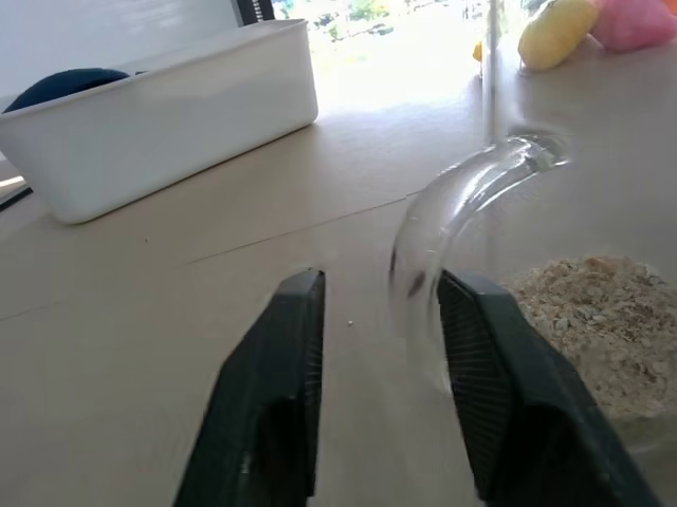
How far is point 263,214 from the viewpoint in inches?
10.40

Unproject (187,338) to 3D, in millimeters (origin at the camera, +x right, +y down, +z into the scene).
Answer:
(-66, 36, 180)

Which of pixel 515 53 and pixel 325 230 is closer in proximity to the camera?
pixel 325 230

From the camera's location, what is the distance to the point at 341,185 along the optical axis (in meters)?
0.28

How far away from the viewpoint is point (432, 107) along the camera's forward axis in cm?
36.9

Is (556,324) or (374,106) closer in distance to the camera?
(556,324)

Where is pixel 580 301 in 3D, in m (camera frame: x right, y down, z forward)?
(0.082, 0.016, 0.142)

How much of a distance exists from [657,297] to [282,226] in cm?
17.9

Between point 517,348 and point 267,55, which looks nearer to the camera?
point 517,348

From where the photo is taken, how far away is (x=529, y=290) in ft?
0.53

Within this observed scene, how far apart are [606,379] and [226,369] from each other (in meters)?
0.11

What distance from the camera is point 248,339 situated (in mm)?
72

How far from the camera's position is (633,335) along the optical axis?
12.8cm

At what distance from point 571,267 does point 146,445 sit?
0.16 meters

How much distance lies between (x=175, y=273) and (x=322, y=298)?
156 mm

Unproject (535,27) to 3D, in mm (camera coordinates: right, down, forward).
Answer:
(178, -208, 380)

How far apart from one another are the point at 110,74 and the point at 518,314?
1.083 feet

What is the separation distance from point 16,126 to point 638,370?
340mm

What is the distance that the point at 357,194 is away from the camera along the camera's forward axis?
0.26 m

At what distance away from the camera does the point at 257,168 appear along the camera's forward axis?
33.6cm

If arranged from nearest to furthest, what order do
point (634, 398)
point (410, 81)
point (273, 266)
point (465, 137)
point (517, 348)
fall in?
point (517, 348)
point (634, 398)
point (273, 266)
point (465, 137)
point (410, 81)

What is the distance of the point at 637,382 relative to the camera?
0.382ft

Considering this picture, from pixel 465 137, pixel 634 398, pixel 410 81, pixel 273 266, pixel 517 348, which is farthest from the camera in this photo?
pixel 410 81
